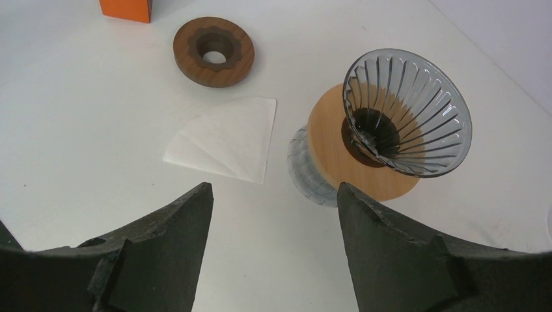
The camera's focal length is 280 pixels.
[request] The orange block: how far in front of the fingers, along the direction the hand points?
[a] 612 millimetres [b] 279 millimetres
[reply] b
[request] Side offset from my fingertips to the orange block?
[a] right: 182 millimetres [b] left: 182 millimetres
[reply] b
